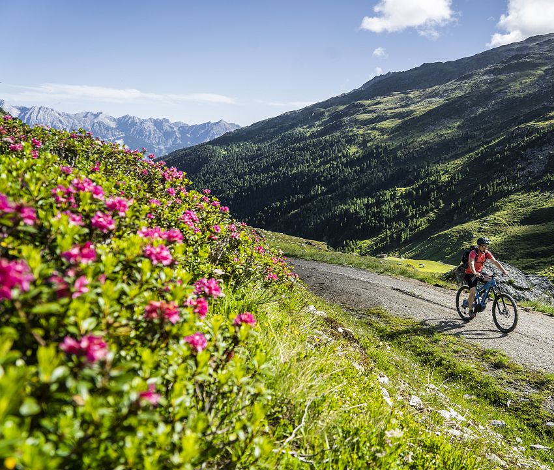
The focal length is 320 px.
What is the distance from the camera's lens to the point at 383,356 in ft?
27.0

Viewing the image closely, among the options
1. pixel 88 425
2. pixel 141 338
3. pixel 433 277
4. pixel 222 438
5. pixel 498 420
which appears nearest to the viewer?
pixel 88 425

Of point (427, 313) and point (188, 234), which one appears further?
point (427, 313)

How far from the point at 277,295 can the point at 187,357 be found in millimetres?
5306

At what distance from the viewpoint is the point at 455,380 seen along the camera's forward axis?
784cm

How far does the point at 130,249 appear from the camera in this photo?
2.59 meters

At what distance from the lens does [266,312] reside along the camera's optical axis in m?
5.90

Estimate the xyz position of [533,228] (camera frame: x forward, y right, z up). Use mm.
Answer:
(74000, 59469, 1587)

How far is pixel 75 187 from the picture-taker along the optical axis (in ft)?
11.1

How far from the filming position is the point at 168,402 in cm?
221

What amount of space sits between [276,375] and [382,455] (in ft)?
4.49

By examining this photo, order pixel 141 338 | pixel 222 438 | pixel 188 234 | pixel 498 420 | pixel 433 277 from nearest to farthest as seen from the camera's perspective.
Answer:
pixel 141 338 → pixel 222 438 → pixel 188 234 → pixel 498 420 → pixel 433 277

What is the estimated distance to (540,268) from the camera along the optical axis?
54.0 metres

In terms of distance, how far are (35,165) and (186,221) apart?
1.97 metres

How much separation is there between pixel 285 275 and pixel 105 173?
15.6ft

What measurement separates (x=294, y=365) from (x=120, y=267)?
2.55 meters

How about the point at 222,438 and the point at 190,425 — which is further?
the point at 222,438

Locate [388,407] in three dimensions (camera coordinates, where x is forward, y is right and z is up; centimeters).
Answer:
(452, 158, -243)

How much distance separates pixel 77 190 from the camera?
331cm

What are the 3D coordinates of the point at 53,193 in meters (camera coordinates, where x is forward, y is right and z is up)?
(3.13, -2.19, 0.41)

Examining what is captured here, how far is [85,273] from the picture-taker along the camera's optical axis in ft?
7.09

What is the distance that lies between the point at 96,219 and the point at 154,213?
191 cm

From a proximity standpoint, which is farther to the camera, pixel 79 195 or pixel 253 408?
pixel 79 195
